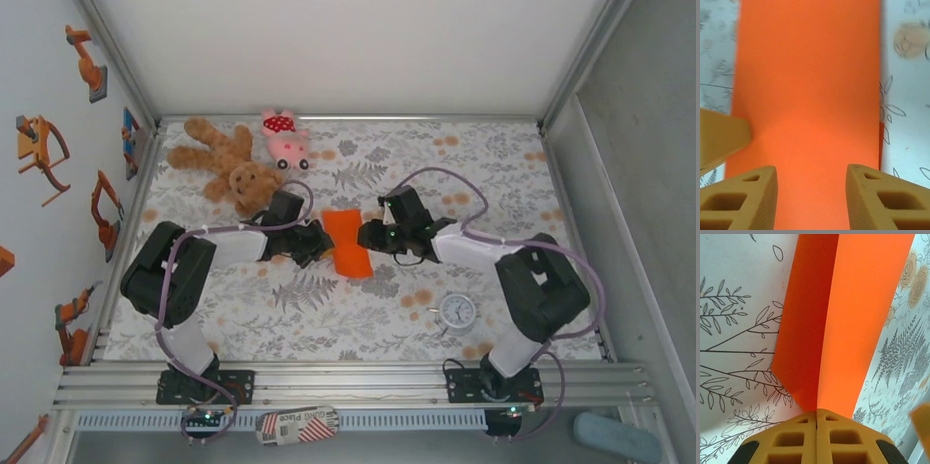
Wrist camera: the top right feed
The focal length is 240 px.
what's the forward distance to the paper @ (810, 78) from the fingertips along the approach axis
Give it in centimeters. 7.4 cm
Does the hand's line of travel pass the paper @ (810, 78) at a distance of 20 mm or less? yes
